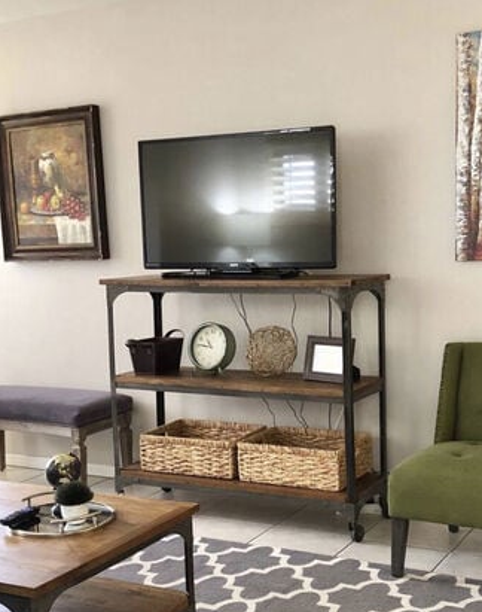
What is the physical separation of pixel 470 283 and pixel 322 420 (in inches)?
38.3

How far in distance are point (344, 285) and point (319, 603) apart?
1.26 m

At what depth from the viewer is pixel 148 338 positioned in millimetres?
4613

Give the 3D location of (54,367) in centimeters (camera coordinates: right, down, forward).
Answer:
(-105, 35, 512)

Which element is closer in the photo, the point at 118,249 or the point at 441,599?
the point at 441,599

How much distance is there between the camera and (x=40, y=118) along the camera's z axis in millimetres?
4976

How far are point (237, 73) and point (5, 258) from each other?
5.78 ft

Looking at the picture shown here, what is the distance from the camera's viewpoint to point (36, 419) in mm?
4552

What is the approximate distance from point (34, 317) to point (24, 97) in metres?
1.21

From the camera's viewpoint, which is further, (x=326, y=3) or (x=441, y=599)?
(x=326, y=3)

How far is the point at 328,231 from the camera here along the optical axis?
12.9ft

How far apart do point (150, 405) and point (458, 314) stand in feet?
5.80

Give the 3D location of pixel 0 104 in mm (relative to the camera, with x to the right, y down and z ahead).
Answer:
(-1329, -1108, 5158)

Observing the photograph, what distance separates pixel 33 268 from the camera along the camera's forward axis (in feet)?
16.9

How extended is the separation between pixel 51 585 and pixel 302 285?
1868 millimetres

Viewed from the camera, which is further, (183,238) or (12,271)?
(12,271)

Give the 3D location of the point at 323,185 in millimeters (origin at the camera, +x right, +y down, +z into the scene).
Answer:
(359, -519, 3922)

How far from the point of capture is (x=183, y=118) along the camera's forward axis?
4.56 m

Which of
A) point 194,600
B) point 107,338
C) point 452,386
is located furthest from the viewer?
point 107,338

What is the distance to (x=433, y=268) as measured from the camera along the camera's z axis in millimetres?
3967

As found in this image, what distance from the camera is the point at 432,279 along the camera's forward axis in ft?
13.0

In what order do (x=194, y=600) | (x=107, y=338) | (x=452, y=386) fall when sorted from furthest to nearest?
(x=107, y=338) > (x=452, y=386) > (x=194, y=600)

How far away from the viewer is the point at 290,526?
3.96m
